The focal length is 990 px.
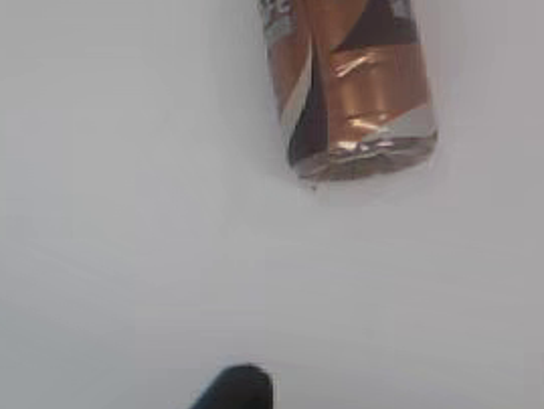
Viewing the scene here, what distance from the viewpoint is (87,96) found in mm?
398

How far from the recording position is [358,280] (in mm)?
392

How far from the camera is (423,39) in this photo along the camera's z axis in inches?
15.90

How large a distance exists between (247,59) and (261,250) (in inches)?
3.01

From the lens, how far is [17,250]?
391 millimetres

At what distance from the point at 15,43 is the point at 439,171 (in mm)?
173

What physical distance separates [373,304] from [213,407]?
287mm

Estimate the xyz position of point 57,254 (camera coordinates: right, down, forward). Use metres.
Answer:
(-0.080, 0.018, 0.391)

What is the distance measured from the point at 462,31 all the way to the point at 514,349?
0.132 meters

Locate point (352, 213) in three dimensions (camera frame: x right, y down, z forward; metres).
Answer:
(0.032, 0.004, 0.395)

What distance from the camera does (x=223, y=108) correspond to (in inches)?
15.70

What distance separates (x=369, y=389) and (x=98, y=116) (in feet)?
0.490

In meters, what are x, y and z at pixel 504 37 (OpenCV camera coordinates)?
(0.097, -0.070, 0.405)

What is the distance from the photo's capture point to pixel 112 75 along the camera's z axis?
0.399 meters

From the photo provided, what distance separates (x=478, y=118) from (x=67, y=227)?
0.167 m

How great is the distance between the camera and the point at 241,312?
0.390m

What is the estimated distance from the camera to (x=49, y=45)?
1.314 feet

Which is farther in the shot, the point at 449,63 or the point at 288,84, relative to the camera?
the point at 449,63

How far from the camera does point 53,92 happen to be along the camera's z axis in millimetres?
398

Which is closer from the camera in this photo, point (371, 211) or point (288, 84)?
point (288, 84)
